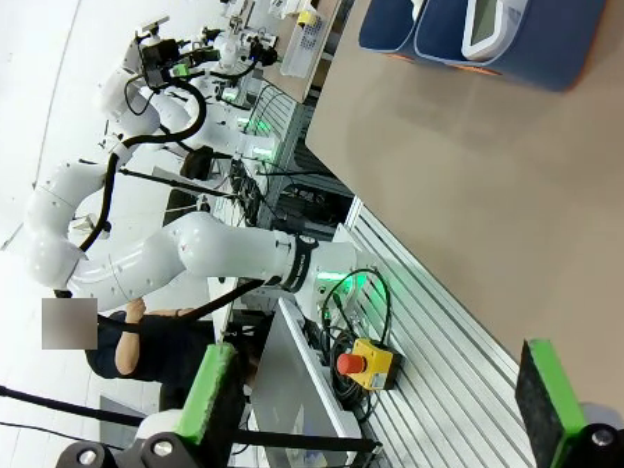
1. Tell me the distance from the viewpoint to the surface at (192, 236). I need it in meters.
0.940 m
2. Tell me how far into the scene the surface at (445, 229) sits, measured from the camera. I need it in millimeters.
583 mm
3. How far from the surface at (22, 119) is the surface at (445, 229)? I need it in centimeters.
424.7 cm
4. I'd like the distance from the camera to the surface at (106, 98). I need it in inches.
39.2 in
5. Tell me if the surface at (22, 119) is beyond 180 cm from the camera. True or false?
true
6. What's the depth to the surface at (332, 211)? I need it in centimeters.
270.3 cm
